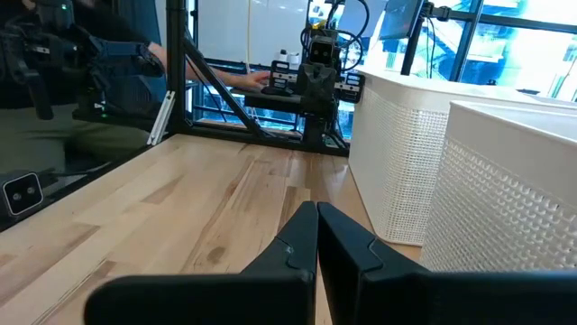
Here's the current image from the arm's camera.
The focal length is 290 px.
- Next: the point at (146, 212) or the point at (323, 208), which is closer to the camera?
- The point at (323, 208) is nearer.
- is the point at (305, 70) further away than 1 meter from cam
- No.
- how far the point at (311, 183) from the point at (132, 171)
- 0.341 meters
